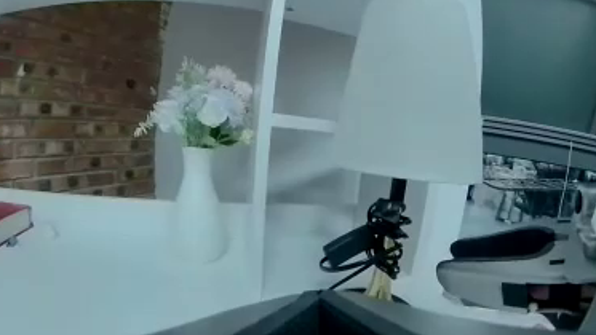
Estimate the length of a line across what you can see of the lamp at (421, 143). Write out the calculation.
Real size ≈ 12.4 cm
Opposite edges: (334, 135), (482, 150)
Apparent size = √((482 − 334)² + (150 − 135)²) = 149 px
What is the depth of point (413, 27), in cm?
17.2
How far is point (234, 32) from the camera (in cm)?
80.9
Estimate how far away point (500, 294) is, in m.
0.13
